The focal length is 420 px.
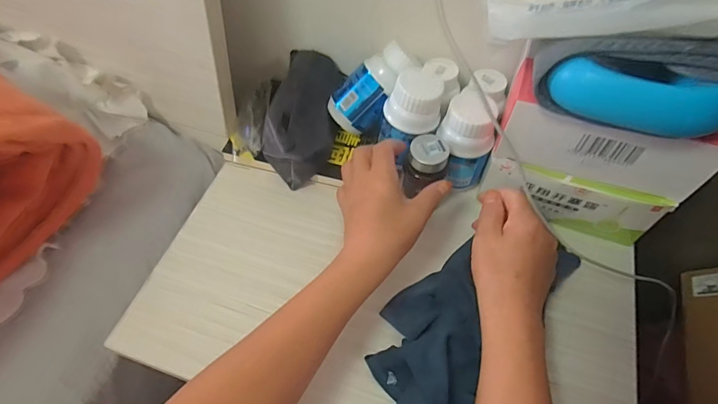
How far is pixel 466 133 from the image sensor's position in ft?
1.394

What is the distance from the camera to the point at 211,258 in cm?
45.9

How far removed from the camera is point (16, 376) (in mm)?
373

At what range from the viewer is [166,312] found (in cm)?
41.7

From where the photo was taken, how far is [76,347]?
0.394 m

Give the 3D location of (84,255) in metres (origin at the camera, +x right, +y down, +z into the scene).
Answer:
(-0.289, 0.057, 0.436)

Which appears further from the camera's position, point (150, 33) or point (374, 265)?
point (150, 33)

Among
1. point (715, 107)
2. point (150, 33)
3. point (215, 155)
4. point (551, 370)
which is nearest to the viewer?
point (715, 107)

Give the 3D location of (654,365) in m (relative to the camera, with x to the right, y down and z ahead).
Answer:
(0.356, 0.197, 0.500)

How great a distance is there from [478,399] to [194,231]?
1.101 ft

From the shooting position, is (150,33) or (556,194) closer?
(556,194)

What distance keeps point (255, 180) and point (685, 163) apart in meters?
0.438

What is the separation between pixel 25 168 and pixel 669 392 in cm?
72.9

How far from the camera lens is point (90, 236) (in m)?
0.447

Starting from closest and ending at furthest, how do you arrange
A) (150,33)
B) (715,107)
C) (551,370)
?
1. (715,107)
2. (551,370)
3. (150,33)

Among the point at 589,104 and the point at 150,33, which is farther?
the point at 150,33

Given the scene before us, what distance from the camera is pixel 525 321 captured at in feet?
1.066

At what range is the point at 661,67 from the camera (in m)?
0.308

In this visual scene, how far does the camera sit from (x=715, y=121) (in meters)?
0.310

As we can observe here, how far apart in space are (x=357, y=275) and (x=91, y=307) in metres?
0.281

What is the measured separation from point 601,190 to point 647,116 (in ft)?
0.310

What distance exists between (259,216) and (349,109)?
16.6 cm

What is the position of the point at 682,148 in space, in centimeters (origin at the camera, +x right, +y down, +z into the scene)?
(27.0, -4.4, 35.2)
